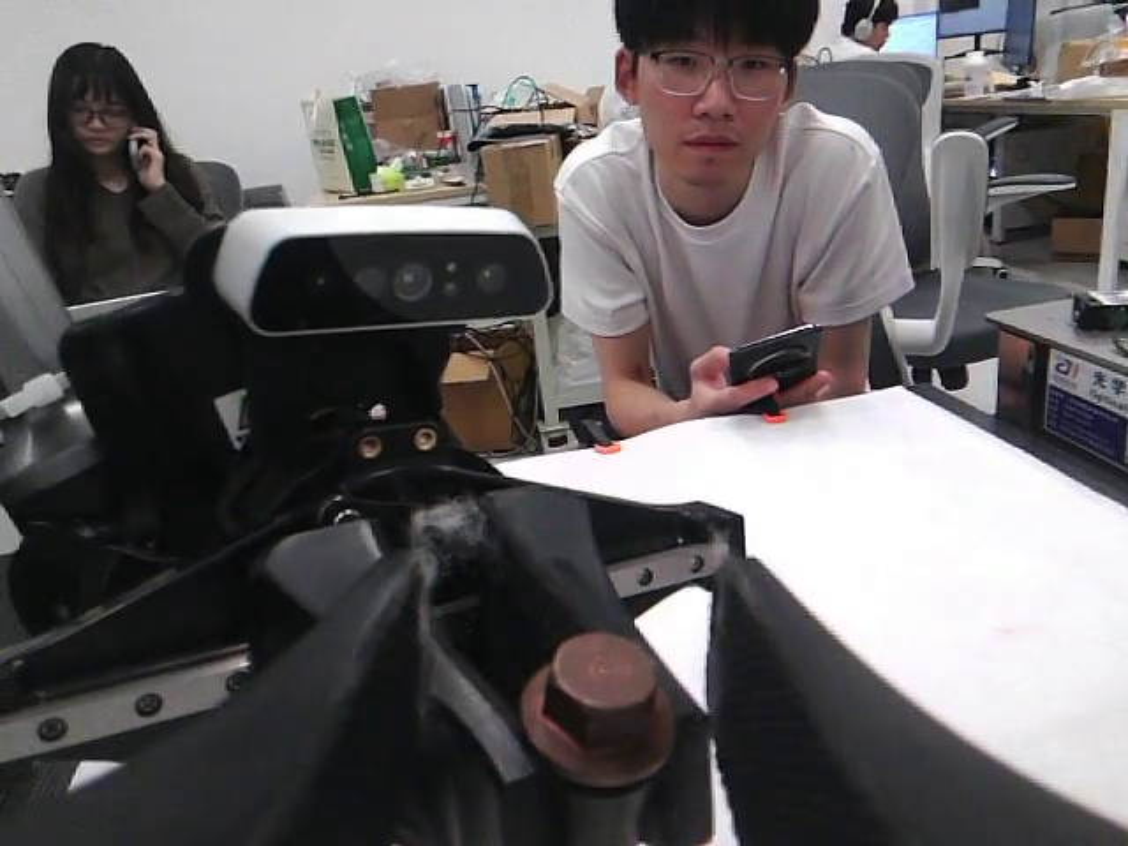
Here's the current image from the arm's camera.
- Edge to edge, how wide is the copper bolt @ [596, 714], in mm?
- 18 mm
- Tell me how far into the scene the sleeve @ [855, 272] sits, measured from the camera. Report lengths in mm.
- 934 mm
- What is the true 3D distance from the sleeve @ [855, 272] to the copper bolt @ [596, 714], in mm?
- 895 mm
